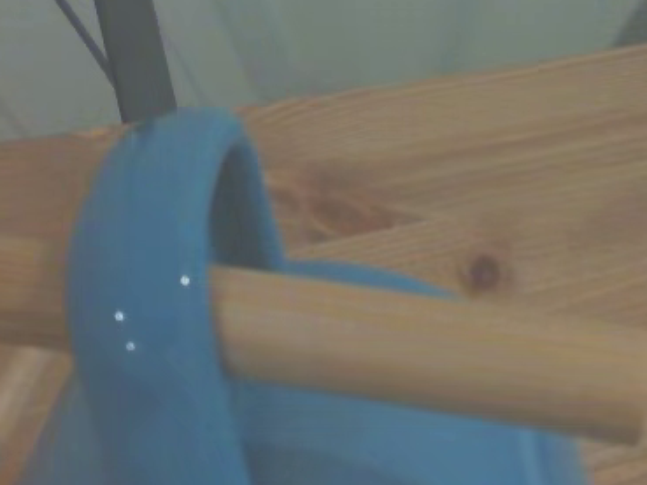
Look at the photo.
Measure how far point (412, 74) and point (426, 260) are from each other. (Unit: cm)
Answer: 51.8 centimeters
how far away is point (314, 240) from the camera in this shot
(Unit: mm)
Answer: Estimated at 423 millimeters.
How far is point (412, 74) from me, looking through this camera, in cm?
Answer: It's 91.6 centimeters away.
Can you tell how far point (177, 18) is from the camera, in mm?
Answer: It's roughly 795 millimeters from the lens.
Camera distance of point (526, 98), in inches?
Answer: That's 19.7 inches.
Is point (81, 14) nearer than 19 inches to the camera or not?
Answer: no
